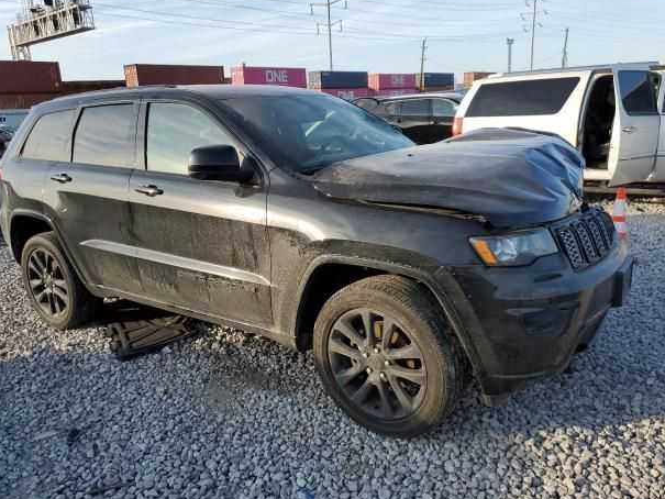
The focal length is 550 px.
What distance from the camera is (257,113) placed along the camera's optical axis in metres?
3.31

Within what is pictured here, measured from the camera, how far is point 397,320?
8.49 feet

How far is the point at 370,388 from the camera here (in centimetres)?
283

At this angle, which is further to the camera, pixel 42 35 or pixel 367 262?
pixel 42 35

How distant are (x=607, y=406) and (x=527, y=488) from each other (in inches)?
33.2

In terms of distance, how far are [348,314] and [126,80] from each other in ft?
137

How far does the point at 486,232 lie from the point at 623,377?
60.9 inches

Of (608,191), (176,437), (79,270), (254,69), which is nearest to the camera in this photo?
(176,437)

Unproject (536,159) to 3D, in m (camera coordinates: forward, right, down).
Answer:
(2.90, 1.08, -0.47)

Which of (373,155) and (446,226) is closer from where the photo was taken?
(446,226)

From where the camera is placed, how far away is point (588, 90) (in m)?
7.31

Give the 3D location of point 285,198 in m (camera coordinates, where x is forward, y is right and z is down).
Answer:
(2.86, -0.25, -0.27)

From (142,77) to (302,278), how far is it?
130 feet

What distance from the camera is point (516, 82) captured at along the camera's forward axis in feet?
26.5

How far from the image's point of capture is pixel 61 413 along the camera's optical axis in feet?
10.5

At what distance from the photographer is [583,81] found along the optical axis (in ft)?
24.2

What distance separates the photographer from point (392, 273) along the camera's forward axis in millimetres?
2624

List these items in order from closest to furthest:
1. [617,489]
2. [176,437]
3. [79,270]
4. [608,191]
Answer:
[617,489] < [176,437] < [79,270] < [608,191]

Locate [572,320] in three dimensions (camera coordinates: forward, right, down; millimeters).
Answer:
(2441, 1066, 315)

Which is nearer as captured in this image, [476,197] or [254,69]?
[476,197]

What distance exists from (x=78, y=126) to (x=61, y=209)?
0.61 metres

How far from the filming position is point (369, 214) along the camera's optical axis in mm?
2603

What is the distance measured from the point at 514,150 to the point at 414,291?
1.07 metres
